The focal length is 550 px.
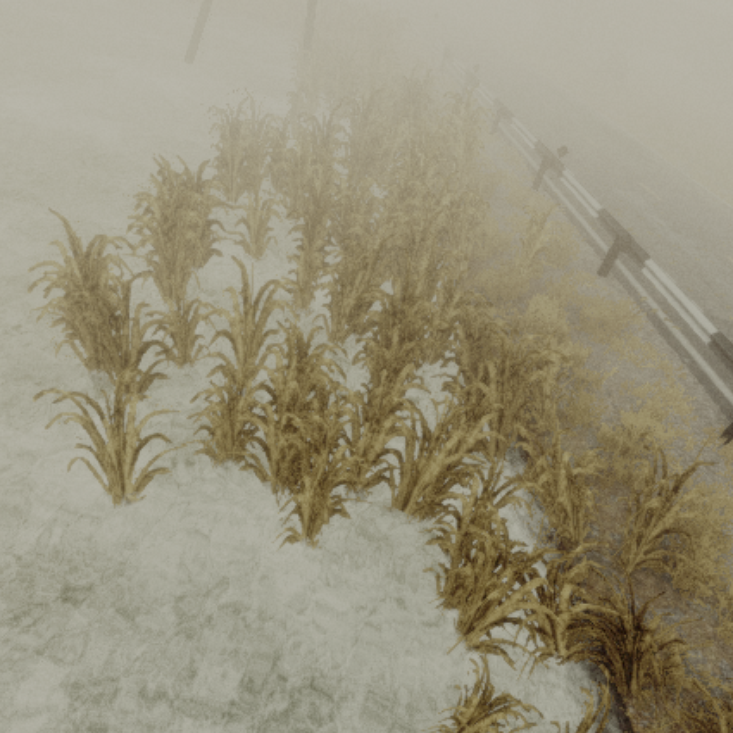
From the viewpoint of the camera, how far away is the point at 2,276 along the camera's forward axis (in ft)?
26.9

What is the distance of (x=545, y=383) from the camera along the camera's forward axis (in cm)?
669

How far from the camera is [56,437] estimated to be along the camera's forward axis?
6091mm

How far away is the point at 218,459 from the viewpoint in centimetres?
601

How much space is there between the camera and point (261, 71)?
2119 cm

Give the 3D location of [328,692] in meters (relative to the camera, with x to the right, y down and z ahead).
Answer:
(-0.33, 2.82, 4.51)

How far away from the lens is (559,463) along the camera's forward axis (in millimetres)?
5024

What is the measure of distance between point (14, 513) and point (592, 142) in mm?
22234

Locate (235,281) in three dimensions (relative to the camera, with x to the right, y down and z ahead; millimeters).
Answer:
(-2188, -1354, 9406)

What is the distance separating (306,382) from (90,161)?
905 cm

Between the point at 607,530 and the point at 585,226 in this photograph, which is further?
the point at 585,226

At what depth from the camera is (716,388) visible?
28.9ft

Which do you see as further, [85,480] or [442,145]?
[442,145]

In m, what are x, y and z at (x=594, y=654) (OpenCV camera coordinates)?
(1.94, 2.47, 4.48)

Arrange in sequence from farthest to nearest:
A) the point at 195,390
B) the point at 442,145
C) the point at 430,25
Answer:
the point at 430,25
the point at 442,145
the point at 195,390

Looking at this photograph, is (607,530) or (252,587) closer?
(252,587)

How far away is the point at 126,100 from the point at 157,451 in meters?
12.8

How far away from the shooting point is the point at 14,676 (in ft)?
13.6

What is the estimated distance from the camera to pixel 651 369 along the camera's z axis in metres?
9.12

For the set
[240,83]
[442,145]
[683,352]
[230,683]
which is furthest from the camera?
[240,83]

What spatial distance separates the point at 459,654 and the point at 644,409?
4.07 metres
